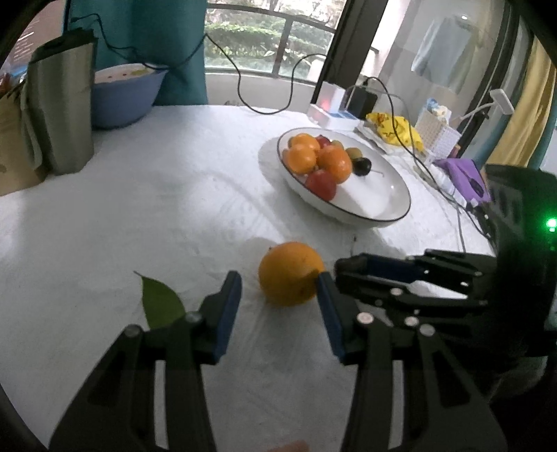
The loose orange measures 42 mm across.
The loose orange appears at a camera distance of 119 mm.
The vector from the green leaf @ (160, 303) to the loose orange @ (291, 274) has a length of 86 mm.
